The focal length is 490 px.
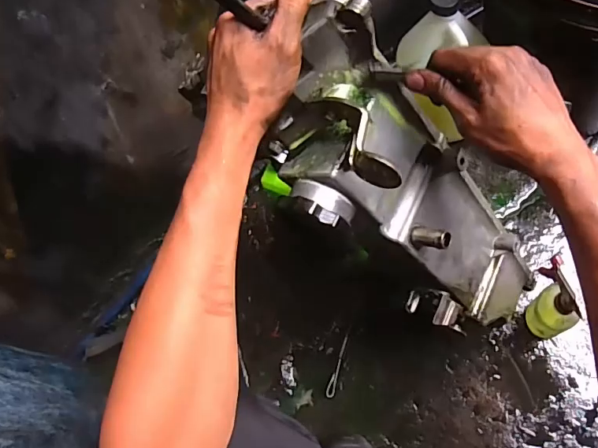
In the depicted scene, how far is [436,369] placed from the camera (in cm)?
69.3

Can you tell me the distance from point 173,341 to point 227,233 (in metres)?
0.081

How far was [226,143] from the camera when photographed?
331 millimetres

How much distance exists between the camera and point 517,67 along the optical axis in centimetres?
30.0

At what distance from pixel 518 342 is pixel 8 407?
2.420 feet

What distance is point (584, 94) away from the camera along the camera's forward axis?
60.5 cm

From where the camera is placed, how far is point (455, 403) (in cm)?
66.9

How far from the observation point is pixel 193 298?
31.3cm

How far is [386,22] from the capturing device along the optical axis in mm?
819

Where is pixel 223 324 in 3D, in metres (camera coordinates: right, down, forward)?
(-0.052, 0.067, 0.323)

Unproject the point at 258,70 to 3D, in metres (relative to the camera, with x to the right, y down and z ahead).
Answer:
(-0.029, -0.106, 0.326)

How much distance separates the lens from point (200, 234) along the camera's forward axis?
32.2 centimetres

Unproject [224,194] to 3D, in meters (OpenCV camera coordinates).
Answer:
(-0.051, -0.021, 0.332)

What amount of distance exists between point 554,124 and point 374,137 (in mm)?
139

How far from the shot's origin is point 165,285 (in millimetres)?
315
